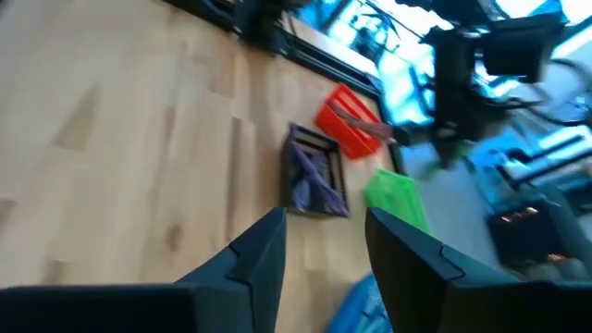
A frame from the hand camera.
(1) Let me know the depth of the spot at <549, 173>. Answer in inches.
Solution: Close to 119.5 inches.
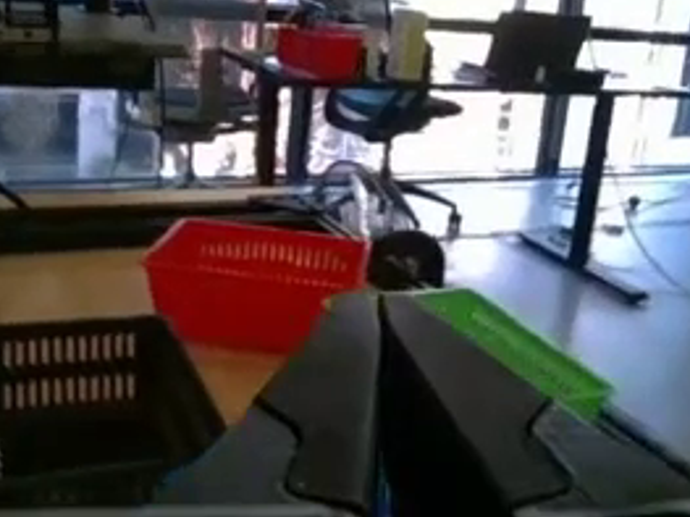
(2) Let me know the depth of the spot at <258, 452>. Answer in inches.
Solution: Close to 2.6 inches.
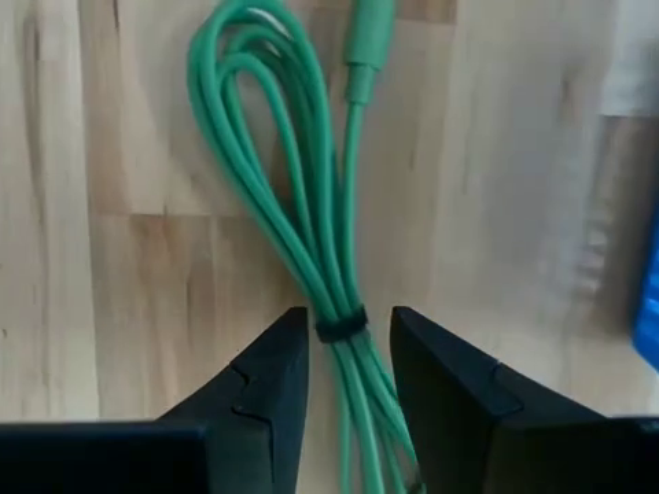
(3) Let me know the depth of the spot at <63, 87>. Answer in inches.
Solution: Close to 4.0 inches.
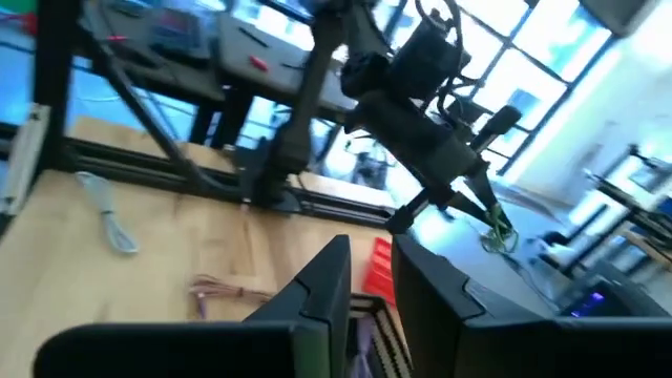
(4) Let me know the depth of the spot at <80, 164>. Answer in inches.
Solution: Close to 21.5 inches.
